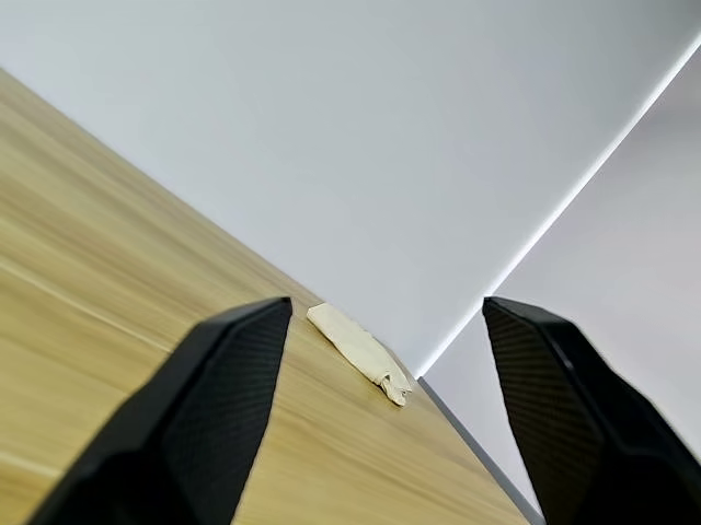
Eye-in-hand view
How far is the surface at (x=115, y=291) from where the picture was taken in cm? Round it. Reply in plain English. -> The photo places the surface at (x=115, y=291) at a depth of 25 cm.
What's the distance to the surface at (x=448, y=128) from the camera position in cm? Round it. Reply in plain English. -> From where the picture was taken, the surface at (x=448, y=128) is about 69 cm away.
Give me the range from the camera to the surface at (x=452, y=26). Use cm. Round it. Reply in plain English. -> The scene depth at the surface at (x=452, y=26) is 62 cm.
Can you tell me which is farther away, the surface at (x=210, y=129) or the surface at (x=589, y=150)? Reply in plain English. -> Of the two, the surface at (x=210, y=129) and the surface at (x=589, y=150), the farther is the surface at (x=589, y=150).
What's nearer the camera in this picture, the surface at (x=523, y=271) or the surface at (x=52, y=74)? Reply in plain English. -> Between the surface at (x=523, y=271) and the surface at (x=52, y=74), the one more in the foreground is the surface at (x=52, y=74).
Based on this photo, what's the distance between the surface at (x=210, y=129) and the surface at (x=52, y=74) in cm? Round it. Reply in plain English. -> Measured point to point, the surface at (x=210, y=129) and the surface at (x=52, y=74) are 23 cm apart.
